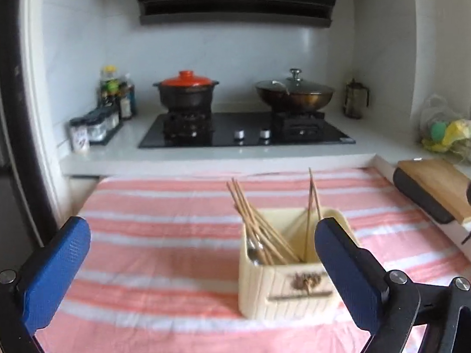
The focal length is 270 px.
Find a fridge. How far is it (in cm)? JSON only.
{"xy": [6, 207], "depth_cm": 75.8}
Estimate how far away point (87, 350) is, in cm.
26.2
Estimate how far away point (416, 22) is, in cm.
66.3
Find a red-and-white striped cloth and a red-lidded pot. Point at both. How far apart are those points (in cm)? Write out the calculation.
Red-and-white striped cloth: pixel (149, 332), depth ≈ 30.6 cm
Red-lidded pot: pixel (187, 91), depth ≈ 92.8 cm
Gap across the image ≈ 45.1 cm
Depth gap = 92.8 − 30.6 = 62.2 cm
Total distance = √(gap across the image² + depth gap²) = √(45.1² + 62.2²) = 76.8 cm
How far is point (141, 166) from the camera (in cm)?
75.3
